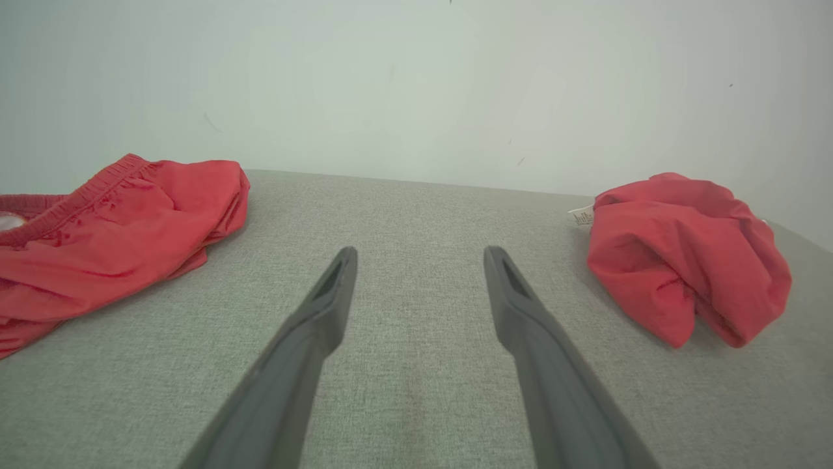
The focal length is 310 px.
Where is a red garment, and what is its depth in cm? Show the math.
Position in the image: (686, 261)
Opposite edges: (615, 188), (759, 331)
Apparent size = sqrt((759 - 615)^2 + (331 - 188)^2) = 203 px
True size ≈ 15.4 cm
Depth = focal length * true size / apparent size = 310 * 15.4 / 203 = 23.5 cm
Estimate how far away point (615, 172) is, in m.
0.647
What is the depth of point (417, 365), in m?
0.198
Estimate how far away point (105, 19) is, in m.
0.452
